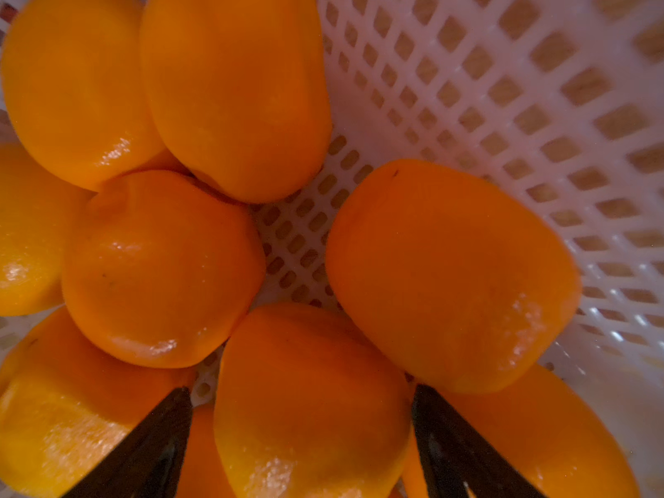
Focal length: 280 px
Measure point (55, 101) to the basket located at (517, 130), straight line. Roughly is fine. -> 15 centimeters
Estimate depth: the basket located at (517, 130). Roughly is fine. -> 8 centimeters
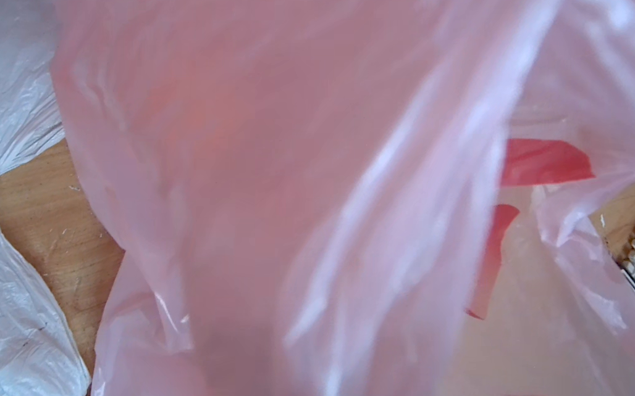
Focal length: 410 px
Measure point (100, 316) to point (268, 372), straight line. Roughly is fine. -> 23 centimeters
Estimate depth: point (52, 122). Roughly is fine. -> 24 centimeters
